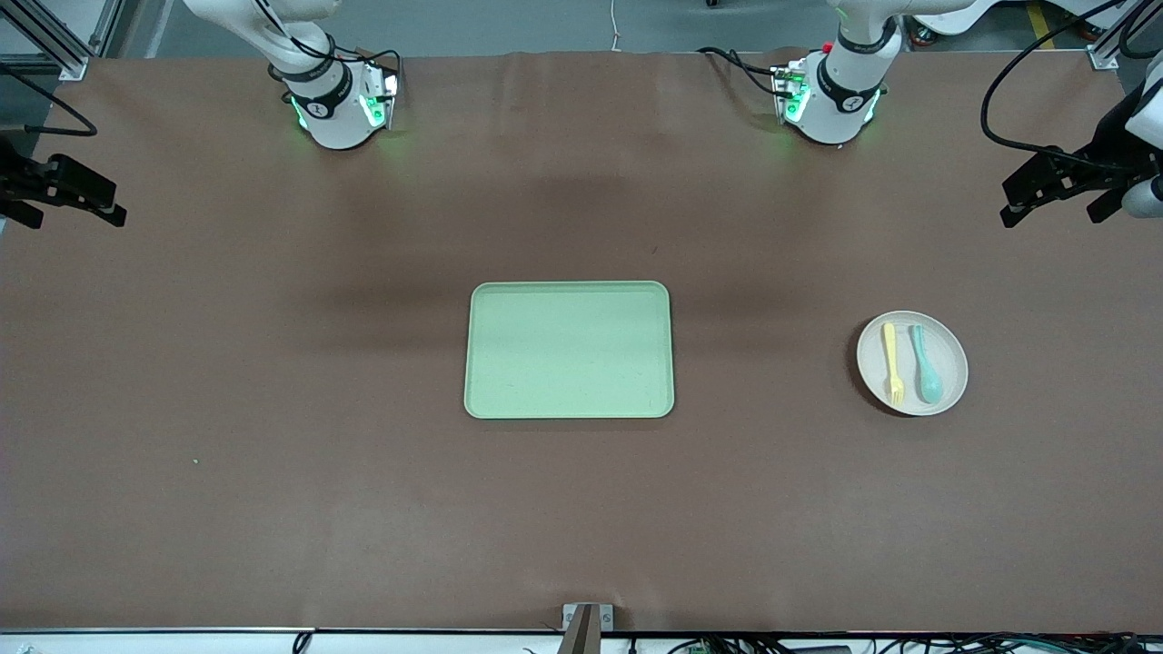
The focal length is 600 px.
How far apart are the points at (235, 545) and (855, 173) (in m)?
1.378
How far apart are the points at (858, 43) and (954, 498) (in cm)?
80.6
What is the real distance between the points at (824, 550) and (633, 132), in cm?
89.8
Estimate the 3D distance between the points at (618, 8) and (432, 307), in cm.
192.9
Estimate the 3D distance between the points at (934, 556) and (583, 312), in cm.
72.9
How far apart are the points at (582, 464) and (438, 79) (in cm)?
93.0
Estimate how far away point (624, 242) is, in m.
1.210
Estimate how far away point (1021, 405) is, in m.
1.081
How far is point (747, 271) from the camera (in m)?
1.184
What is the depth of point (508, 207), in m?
1.247
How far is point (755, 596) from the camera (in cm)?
97.4
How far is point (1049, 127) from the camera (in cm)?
129.3
